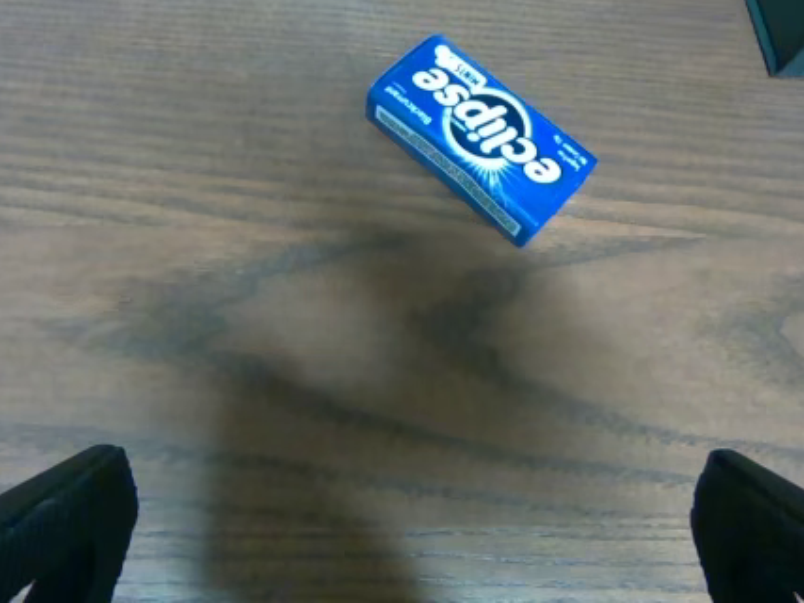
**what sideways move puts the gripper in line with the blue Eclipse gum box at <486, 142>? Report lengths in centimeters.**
right by 2.7cm

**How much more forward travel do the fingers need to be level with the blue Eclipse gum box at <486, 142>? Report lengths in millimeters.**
approx. 135mm

